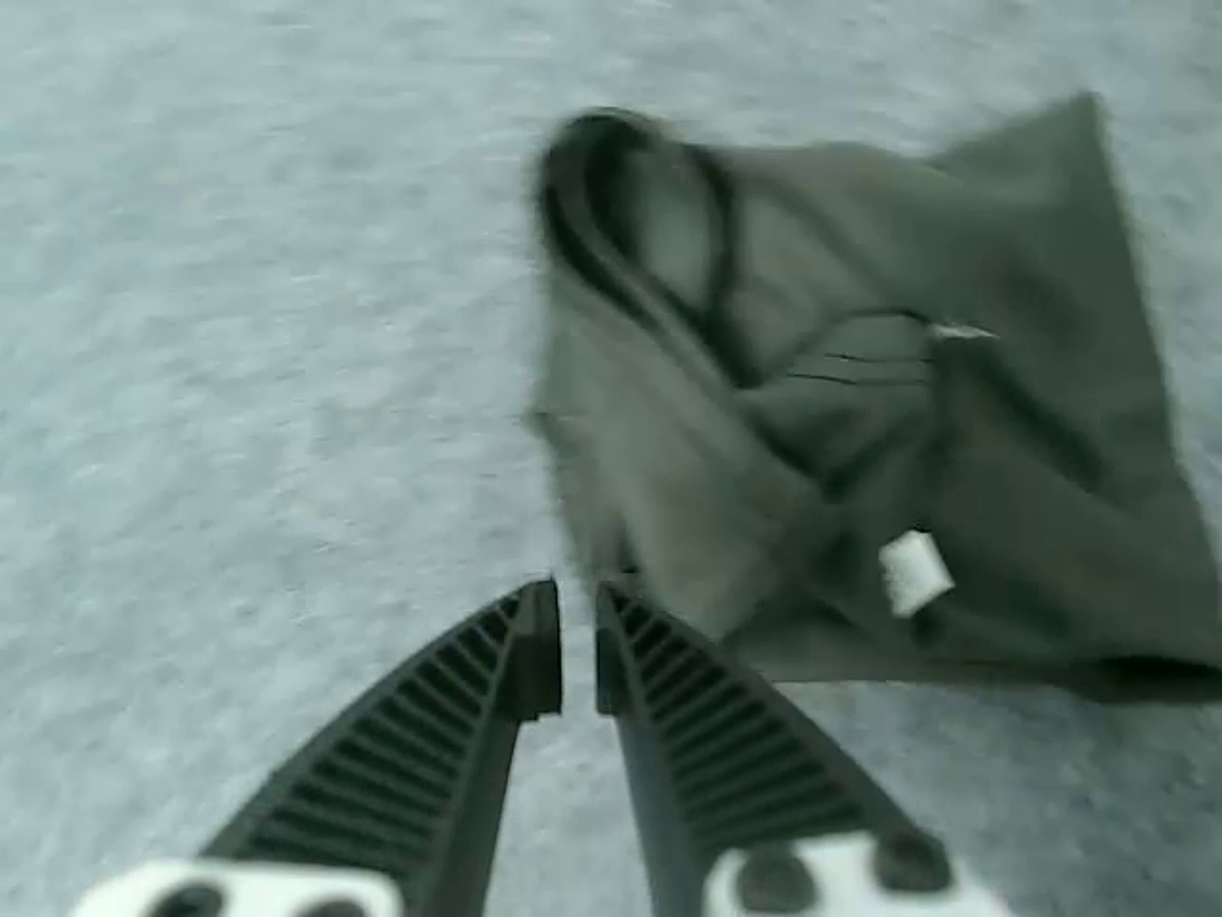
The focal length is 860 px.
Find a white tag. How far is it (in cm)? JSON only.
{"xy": [913, 568], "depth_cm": 22.4}
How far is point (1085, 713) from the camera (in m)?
0.22
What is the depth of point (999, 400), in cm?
23.4
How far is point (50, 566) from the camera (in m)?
0.29
